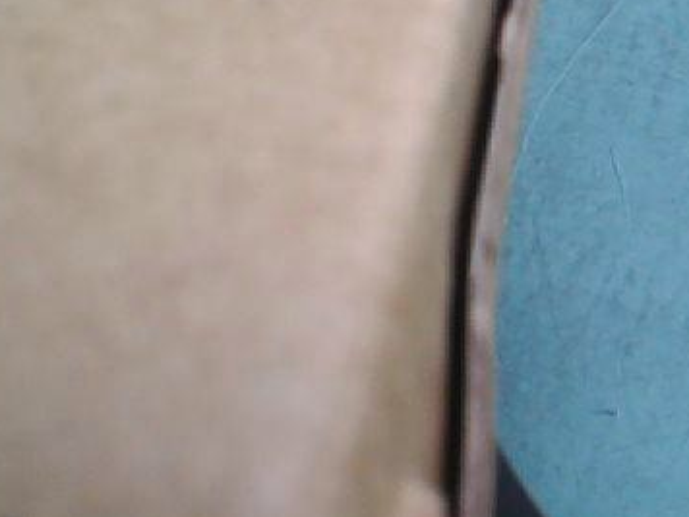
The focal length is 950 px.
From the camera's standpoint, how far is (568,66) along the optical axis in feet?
0.867

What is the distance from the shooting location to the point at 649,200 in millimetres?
253

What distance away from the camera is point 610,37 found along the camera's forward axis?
0.870 feet

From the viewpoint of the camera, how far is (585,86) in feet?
0.861

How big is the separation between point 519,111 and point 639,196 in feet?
0.131

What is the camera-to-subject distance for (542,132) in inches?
10.26

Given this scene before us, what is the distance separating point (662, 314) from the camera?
24.6 centimetres

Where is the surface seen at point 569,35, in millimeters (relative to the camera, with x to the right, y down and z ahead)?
(64, -63, 267)

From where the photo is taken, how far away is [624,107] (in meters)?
0.260

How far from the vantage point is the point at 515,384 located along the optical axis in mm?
245

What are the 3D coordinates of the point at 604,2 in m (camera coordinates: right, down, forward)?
(0.074, -0.073, 0.268)

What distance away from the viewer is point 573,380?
0.800ft

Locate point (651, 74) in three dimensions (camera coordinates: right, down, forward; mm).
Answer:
(85, -51, 261)
